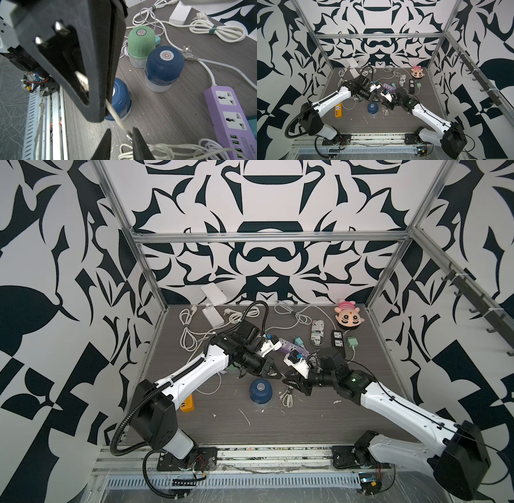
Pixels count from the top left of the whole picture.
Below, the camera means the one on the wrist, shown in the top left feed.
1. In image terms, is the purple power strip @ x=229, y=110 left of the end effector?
No
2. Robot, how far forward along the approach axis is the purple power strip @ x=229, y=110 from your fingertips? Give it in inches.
3.7 in along the approach axis.
